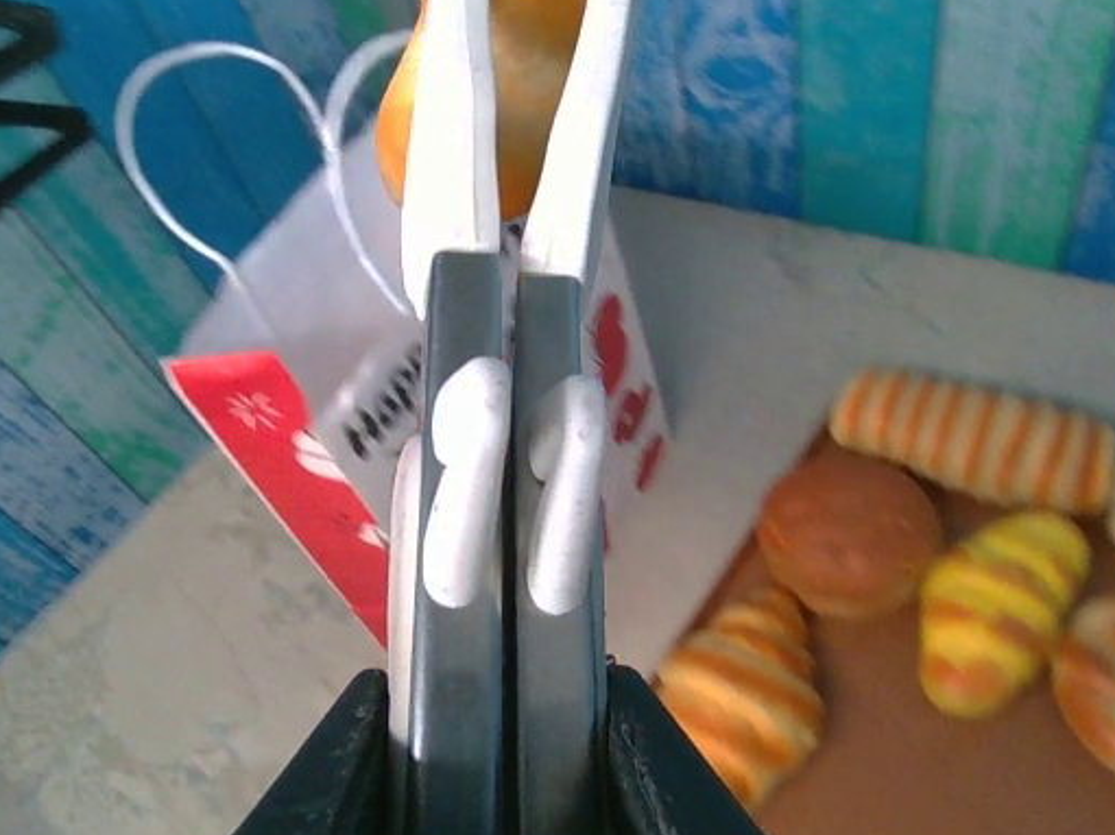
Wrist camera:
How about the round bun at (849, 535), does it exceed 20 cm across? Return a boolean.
false
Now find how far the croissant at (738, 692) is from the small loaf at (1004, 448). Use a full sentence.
In the real scene, the small loaf at (1004, 448) and the croissant at (738, 692) are separated by 20 cm, point to point.
